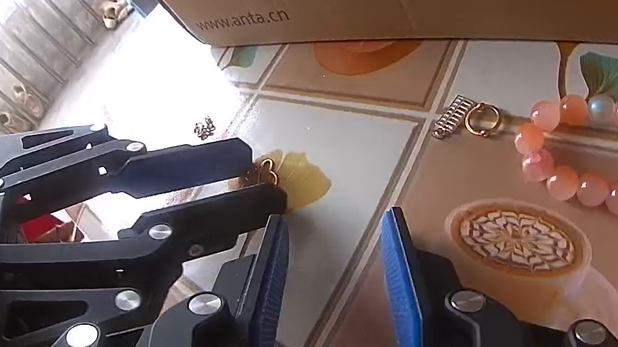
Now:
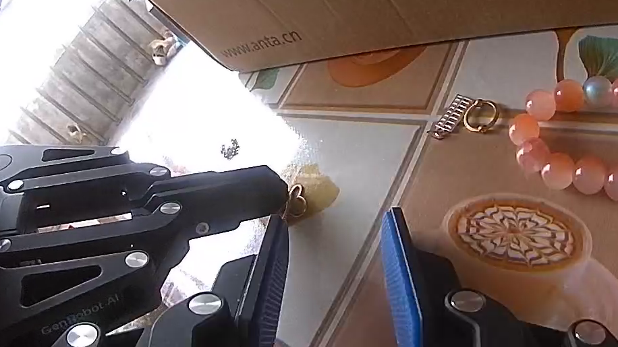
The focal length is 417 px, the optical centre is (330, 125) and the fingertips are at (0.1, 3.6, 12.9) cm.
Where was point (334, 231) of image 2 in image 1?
[327, 224]
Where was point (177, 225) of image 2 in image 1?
[169, 247]
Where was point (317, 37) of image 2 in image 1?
[307, 19]
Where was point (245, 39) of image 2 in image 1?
[226, 13]
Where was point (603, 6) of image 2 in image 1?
[609, 26]
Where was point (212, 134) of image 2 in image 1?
[182, 111]
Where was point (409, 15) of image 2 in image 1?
[412, 9]
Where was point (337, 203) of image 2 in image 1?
[329, 196]
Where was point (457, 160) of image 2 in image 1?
[458, 162]
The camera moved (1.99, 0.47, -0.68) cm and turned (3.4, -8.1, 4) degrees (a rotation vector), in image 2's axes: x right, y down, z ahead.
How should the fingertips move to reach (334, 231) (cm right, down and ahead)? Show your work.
Same point in image 1: (327, 224)
Lens distortion: small
With the camera's turn undone = (327, 224) rotated by (-3.4, 8.1, -4) degrees = (395, 250)
Disparity in x = 395 - 334 = 61 px
Pixels from centre = 395 - 330 = 65 px
Depth = (focal length * move right - pixels from centre * move ahead) / disparity = (417 * 1.99 - 65 * (-0.68)) / 61 = (829.83 - (-44.2)) / 61 = 874.03 / 61 = 14.3 cm
Right of the camera = (x - centre x) * depth / focal length = (334 - 330) * 14.3 / 417 = 0.1 cm
Down from the camera = (y - centre y) * depth / focal length = (231 - 125) * 14.3 / 417 = 3.6 cm
From the fingertips = (right, down, depth) - fingertips = (0.1, 3.6, 14.3) - (0.1, 3.6, 12.9) = (0.0, 0.0, 1.4) cm
Between the fingers? maybe
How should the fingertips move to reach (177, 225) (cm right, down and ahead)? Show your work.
Same point in image 1: (169, 247)
Lens distortion: significant, but it mostly cancels in the depth
With the camera's turn undone = (169, 247) rotated by (-3.4, 8.1, -4) degrees = (241, 277)
Disparity in x = 241 - 177 = 64 px
Pixels from centre = 241 - 330 = -89 px
Depth = (focal length * move right - pixels from centre * move ahead) / disparity = (417 * 1.99 - (-89) * (-0.68)) / 64 = (829.83 - 60.52) / 64 = 769.31 / 64 = 12.0 cm
Right of the camera ≈ -4.8 cm
Down from the camera ≈ 3.1 cm
From the fingertips = (right, down, depth) - fingertips = (-4.8, 3.1, 12.0) - (0.1, 3.6, 12.9) = (-4.9, -0.5, -0.9) cm
Between the fingers? maybe
